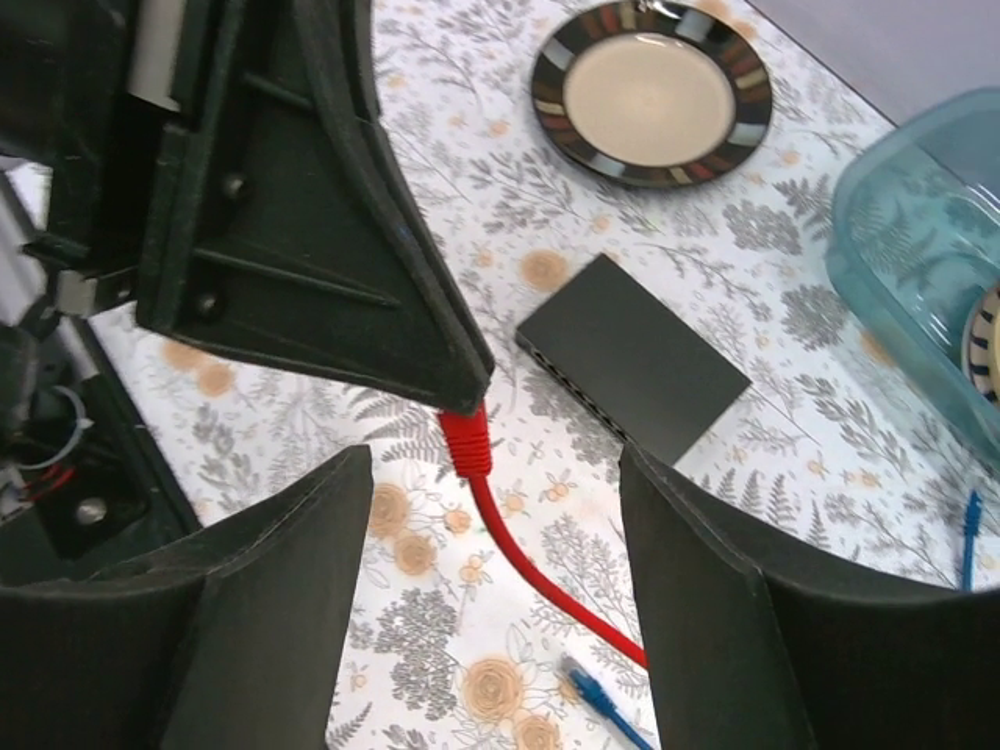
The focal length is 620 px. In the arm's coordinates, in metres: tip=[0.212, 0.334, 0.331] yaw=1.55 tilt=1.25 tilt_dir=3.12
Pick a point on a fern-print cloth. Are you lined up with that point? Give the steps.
Fern-print cloth: at (828, 449)
Going straight down, the gripper lands at: (500, 569)
Offset right in the picture ~ 0.253 m
Offset up in the picture ~ 0.089 m
Picture right, in the arm's axes = (cos(yaw), sin(yaw)) = (cos(1.55), sin(1.55)) = (0.021, 1.000)
Picture up, in the arm's axes = (-sin(yaw), cos(yaw)) = (-1.000, 0.021)
Move = offset right * picture right + offset up * picture up = 0.253 * (0.021, 1.000) + 0.089 * (-1.000, 0.021) = (-0.084, 0.255) m
Target = tip + move = (0.212, 0.334) + (-0.084, 0.255) = (0.128, 0.589) m
Distance to move = sqrt((-0.084)**2 + 0.255**2) = 0.268 m
Lined up (within 0.02 m)? 0.268 >= 0.02, so no
